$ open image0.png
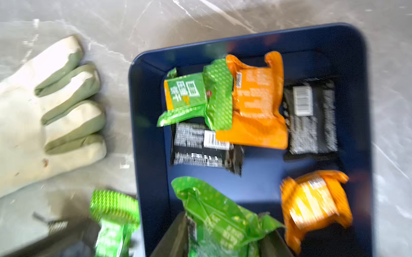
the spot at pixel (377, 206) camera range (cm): 17
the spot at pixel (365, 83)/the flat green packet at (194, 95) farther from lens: flat green packet at (194, 95)
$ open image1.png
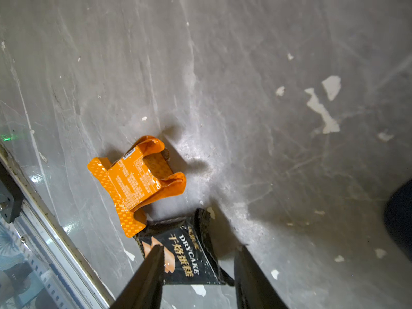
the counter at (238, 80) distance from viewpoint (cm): 10
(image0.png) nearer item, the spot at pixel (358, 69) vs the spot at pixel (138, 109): spot at pixel (358, 69)
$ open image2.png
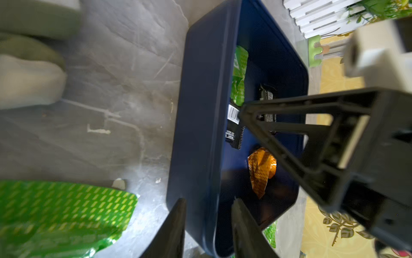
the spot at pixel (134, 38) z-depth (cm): 11
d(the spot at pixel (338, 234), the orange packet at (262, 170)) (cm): 54
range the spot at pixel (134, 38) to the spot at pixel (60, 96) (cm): 6
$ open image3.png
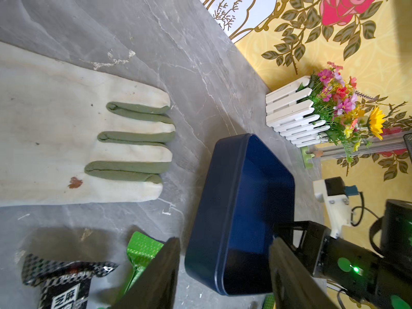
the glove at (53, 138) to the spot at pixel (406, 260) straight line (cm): 38
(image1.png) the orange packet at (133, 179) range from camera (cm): 12
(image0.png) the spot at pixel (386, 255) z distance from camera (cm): 17
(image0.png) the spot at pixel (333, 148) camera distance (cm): 16
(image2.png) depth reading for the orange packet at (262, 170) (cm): 21
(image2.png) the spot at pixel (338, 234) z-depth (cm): 48
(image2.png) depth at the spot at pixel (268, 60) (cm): 20
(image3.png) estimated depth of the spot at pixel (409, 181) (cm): 51
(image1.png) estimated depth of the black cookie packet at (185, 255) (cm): 12
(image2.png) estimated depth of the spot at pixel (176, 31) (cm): 13
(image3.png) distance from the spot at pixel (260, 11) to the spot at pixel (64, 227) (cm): 49
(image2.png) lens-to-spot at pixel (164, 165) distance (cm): 13
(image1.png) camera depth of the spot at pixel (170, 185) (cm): 11
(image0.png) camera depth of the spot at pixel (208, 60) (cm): 18
